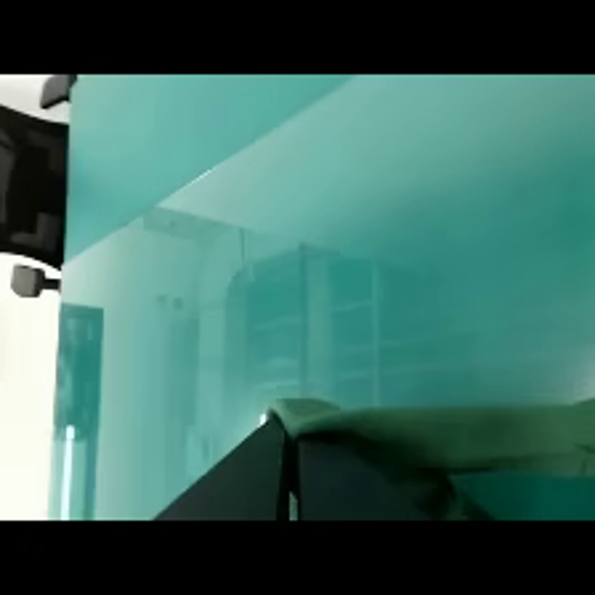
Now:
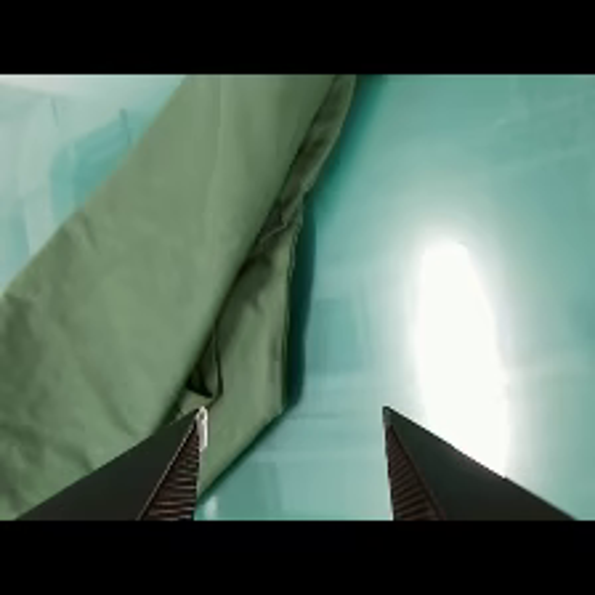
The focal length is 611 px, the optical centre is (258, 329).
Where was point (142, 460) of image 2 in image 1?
on the gripper
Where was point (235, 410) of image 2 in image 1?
out of view
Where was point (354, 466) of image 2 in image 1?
out of view
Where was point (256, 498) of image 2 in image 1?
out of view
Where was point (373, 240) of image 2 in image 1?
out of view
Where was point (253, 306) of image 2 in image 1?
out of view
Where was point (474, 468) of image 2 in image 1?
on the gripper
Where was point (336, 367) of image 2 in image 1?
out of view
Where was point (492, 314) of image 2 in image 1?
out of view
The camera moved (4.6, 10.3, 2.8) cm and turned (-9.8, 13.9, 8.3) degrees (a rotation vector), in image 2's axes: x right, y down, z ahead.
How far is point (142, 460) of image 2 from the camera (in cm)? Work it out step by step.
Match in image 1: it moves with the camera, so can't triangulate
Depth by eye ≈ 12.7 cm
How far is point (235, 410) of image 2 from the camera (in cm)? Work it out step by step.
Match in image 1: out of view, so can't triangulate
Depth by eye ≈ 38.8 cm
